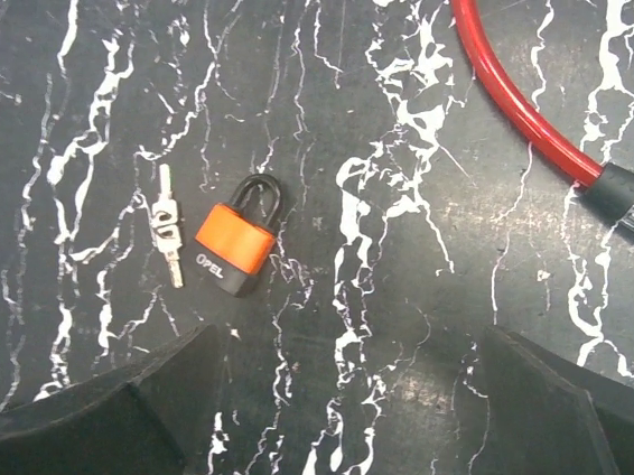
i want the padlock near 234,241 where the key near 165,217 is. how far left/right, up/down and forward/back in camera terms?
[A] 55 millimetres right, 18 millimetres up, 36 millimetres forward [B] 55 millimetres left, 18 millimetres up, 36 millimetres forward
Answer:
B
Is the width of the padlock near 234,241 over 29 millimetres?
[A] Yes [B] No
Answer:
A
